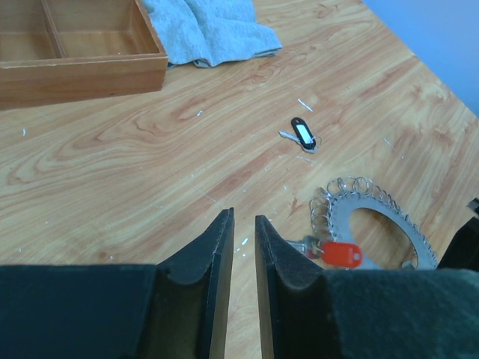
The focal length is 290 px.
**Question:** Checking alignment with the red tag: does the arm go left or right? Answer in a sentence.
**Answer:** To bring the tool in line with the red tag, nudge it right.

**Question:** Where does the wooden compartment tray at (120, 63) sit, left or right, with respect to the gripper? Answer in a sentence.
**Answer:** To bring the tool in line with the wooden compartment tray, nudge it left.

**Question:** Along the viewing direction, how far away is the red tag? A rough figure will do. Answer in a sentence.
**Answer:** From where the picture was taken, the red tag is about 29 cm away.

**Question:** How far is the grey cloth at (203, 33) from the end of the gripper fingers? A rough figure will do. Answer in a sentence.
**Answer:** The distance from the fingertips to the grey cloth at (203, 33) is 30 cm.

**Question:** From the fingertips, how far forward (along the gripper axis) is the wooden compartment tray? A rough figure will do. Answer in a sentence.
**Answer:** Along the gripper's pointing direction, the wooden compartment tray lies ahead of the fingertips by 17 cm.

